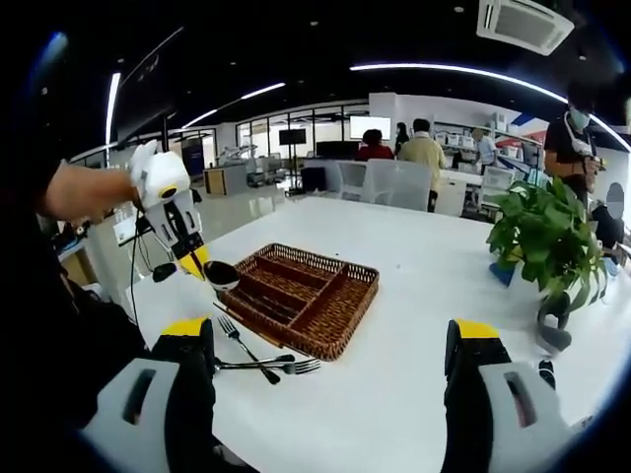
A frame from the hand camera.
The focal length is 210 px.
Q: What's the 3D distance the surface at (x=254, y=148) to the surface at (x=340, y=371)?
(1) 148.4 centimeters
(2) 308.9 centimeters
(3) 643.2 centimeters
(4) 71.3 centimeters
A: 3
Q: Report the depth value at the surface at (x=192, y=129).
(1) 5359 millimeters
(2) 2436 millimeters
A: 1
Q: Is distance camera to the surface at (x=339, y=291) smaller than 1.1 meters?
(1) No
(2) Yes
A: 2
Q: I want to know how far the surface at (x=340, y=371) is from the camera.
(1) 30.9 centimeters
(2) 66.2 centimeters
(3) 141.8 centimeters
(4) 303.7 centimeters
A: 1
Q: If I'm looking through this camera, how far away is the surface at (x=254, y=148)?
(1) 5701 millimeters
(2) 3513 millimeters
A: 1
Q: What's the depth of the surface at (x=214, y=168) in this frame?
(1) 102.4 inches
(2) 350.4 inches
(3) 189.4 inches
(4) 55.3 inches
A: 3
